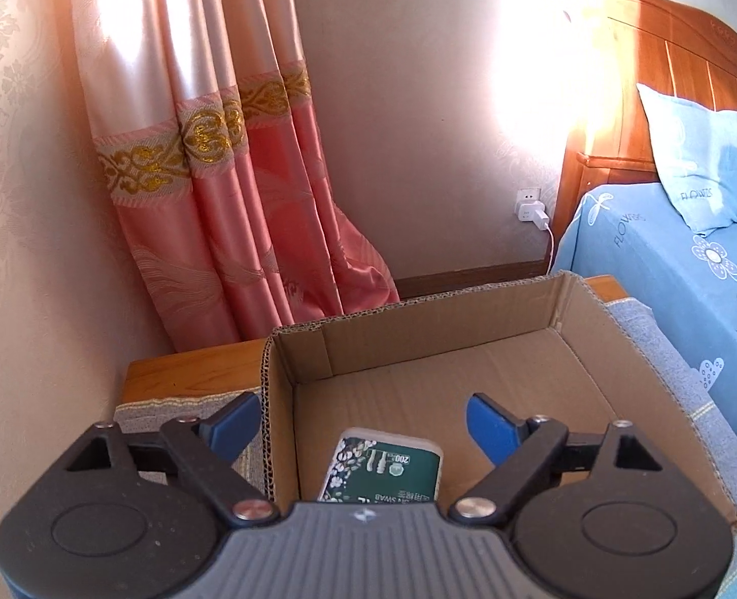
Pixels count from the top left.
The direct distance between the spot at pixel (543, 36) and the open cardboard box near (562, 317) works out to 916 mm.
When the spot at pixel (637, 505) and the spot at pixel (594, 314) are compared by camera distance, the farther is the spot at pixel (594, 314).
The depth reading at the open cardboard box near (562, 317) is 309 mm.
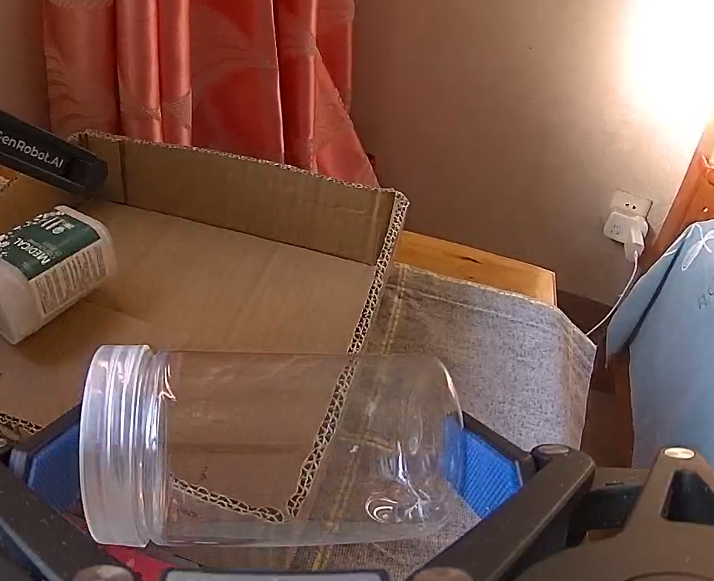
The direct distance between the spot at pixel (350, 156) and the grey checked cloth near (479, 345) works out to 671 mm.
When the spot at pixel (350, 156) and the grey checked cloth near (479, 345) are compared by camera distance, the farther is the spot at pixel (350, 156).
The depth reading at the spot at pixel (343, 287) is 395 mm.
